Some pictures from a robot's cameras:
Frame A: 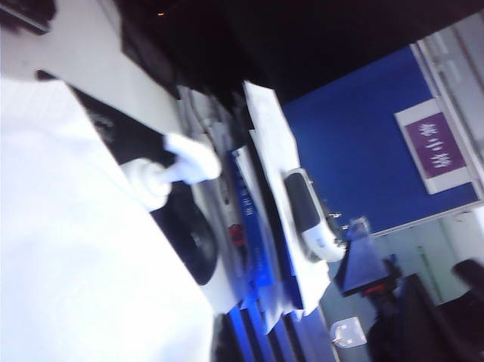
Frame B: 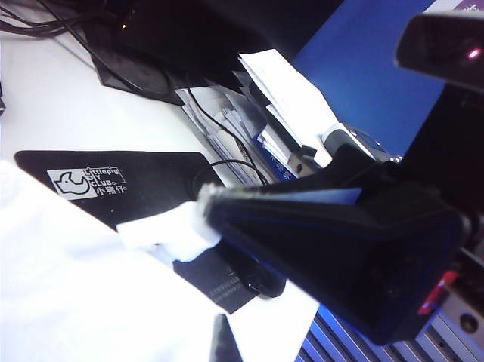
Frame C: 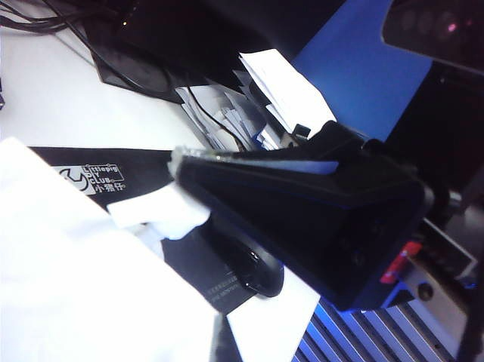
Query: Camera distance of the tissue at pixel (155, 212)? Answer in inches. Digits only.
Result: 4.6
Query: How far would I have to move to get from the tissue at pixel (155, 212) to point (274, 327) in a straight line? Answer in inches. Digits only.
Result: 11.7
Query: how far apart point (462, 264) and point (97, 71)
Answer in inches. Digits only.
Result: 18.2
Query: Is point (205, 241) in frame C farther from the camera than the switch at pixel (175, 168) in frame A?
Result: Yep.
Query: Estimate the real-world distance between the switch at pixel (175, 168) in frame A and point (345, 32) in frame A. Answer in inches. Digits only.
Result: 21.1
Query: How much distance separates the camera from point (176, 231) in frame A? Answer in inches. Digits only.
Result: 16.4
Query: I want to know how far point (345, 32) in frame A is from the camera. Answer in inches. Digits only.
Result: 23.7
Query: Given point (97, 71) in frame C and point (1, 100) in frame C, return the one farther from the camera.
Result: point (97, 71) in frame C
